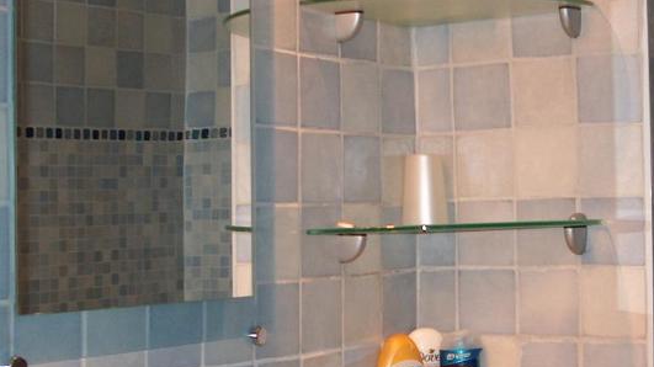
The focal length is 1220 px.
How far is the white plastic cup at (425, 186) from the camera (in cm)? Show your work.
Endpoints: (425, 154), (425, 227)
Actual span ≈ 10.7 cm
Span in pixels = 227 − 154 = 73 px
Depth = focal length × actual span ÷ span in pixels = 1220 × 10.7 ÷ 73 = 178.8 cm
